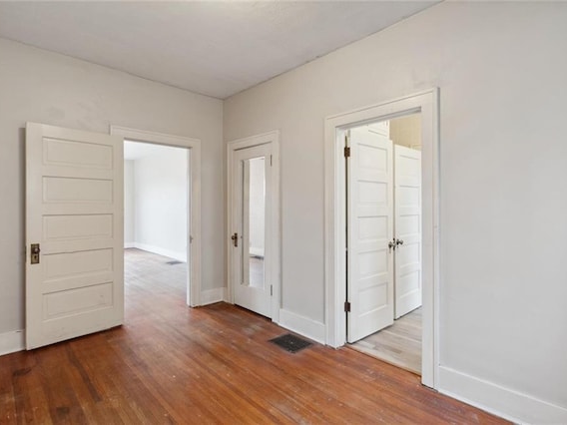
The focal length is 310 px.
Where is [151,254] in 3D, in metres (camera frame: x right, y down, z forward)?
(-3.81, 1.22, 8.81)

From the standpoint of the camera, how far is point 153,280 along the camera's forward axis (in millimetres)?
5679

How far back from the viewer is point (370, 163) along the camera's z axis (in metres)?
3.32

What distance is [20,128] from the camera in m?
2.88

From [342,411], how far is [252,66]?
3.29 metres

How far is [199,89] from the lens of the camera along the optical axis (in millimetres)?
4017

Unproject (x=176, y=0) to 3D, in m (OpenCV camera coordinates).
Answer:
(-0.80, -1.57, 2.27)

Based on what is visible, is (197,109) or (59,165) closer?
(59,165)

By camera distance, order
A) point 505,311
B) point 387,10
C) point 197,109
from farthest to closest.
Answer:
point 197,109, point 387,10, point 505,311

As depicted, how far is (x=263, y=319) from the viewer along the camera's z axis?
3.72m

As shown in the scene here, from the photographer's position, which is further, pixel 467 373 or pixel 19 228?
pixel 19 228

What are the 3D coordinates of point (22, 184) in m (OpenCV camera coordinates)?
(-2.48, -0.27, 2.89)

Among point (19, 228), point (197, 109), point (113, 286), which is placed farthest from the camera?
point (197, 109)

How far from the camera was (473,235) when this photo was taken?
7.08 feet

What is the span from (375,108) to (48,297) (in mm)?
3541

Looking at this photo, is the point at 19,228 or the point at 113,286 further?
the point at 113,286

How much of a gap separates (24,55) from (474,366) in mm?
4637

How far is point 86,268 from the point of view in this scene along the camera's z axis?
3.21 metres

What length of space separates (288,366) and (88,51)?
356cm

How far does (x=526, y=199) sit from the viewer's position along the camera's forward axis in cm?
194

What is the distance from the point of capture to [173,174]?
8.42 meters

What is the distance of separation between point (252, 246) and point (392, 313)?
190 centimetres

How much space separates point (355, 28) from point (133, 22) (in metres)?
1.88
